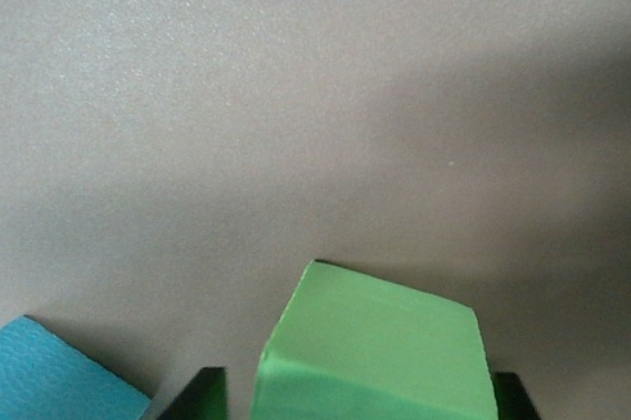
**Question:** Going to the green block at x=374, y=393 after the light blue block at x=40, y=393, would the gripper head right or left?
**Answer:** right

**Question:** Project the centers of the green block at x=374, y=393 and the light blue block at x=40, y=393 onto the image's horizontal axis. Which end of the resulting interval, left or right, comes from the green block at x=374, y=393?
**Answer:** right

